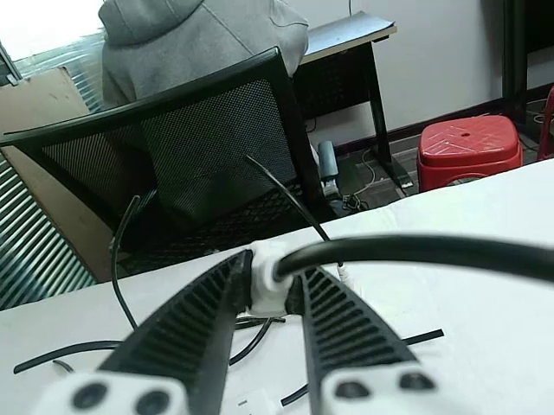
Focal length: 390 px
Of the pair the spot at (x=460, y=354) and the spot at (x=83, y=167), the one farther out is the spot at (x=83, y=167).
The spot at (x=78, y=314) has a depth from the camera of 464 mm.
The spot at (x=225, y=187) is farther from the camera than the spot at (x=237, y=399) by 428 mm.
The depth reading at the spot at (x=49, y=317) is 475 mm.
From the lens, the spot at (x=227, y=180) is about 703 mm away.
